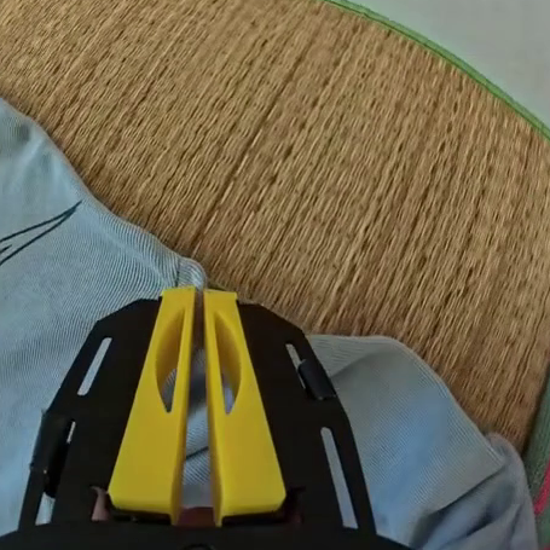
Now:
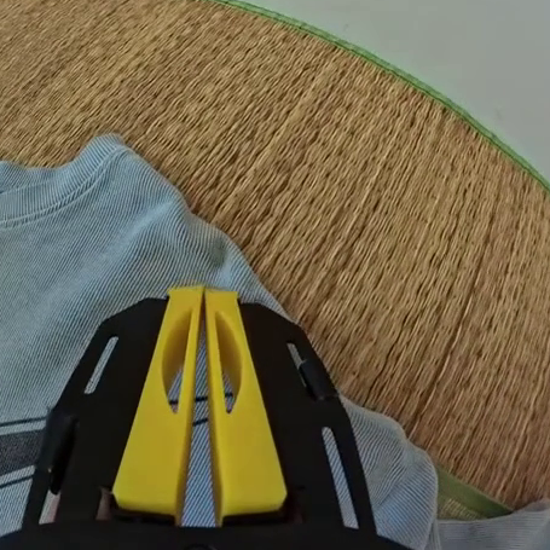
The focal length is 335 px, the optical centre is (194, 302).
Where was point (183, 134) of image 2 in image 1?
[29, 63]
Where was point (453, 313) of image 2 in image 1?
[243, 144]
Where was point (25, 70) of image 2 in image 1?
out of view
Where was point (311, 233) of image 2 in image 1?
[107, 106]
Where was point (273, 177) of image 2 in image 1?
[84, 73]
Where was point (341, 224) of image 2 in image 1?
[132, 93]
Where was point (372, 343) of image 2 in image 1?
[154, 179]
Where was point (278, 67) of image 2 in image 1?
out of view
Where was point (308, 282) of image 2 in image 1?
[101, 141]
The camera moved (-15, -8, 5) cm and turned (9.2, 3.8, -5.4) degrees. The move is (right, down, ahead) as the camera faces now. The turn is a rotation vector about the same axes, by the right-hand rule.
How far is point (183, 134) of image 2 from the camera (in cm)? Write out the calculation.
Same point in image 1: (29, 63)
Lens distortion: too large to triangulate
Depth by eye ≈ 23.1 cm
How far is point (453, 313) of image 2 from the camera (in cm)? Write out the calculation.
Same point in image 1: (243, 144)
Lens distortion: too large to triangulate
Depth by eye ≈ 19.1 cm
